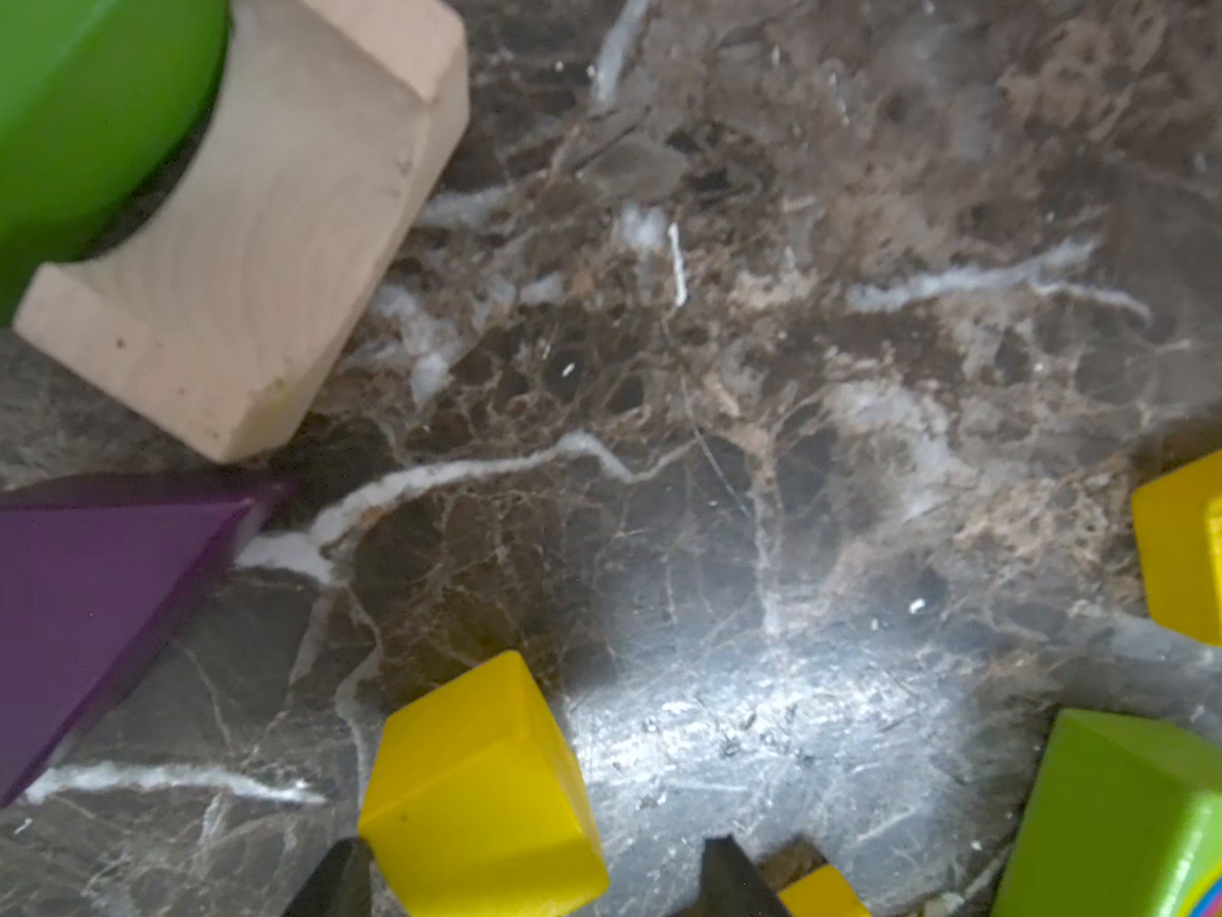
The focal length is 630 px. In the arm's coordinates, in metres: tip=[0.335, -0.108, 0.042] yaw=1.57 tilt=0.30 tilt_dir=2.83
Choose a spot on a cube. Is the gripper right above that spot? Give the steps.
Cube: at (483, 812)
Spot straight below the gripper: (534, 869)
Gap right in the image ≈ -0.008 m
Gap up in the image ≈ 0.009 m
Image right, in the arm's axes = (cos(yaw), sin(yaw)) = (cos(1.57), sin(1.57)) = (0.001, 1.000)
Image up, in the arm's axes = (-sin(yaw), cos(yaw)) = (-1.000, 0.001)
Move = gap right * image right + gap up * image up = -0.008 * (0.001, 1.000) + 0.009 * (-1.000, 0.001) = (-0.009, -0.008) m
Goal = tip + move = (0.335, -0.108) + (-0.009, -0.008) = (0.326, -0.116) m
Length of the move = sqrt((-0.009)^2 + (-0.008)^2) = 0.012 m
Lined up (within 0.02 m)? 0.012 < 0.02, so yes
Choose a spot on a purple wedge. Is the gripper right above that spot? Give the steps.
Purple wedge: at (73, 609)
Spot straight below the gripper: (534, 869)
Gap right in the image ≈ -0.061 m
Gap up in the image ≈ 0.041 m
Image right, in the arm's axes = (cos(yaw), sin(yaw)) = (cos(1.57), sin(1.57)) = (0.001, 1.000)
Image up, in the arm's axes = (-sin(yaw), cos(yaw)) = (-1.000, 0.001)
Move = gap right * image right + gap up * image up = -0.061 * (0.001, 1.000) + 0.041 * (-1.000, 0.001) = (-0.041, -0.061) m
Goal = tip + move = (0.335, -0.108) + (-0.041, -0.061) = (0.294, -0.169) m
Length of the move = sqrt((-0.041)^2 + (-0.061)^2) = 0.073 m
Lined up (within 0.02 m)? 0.073 >= 0.02, so no
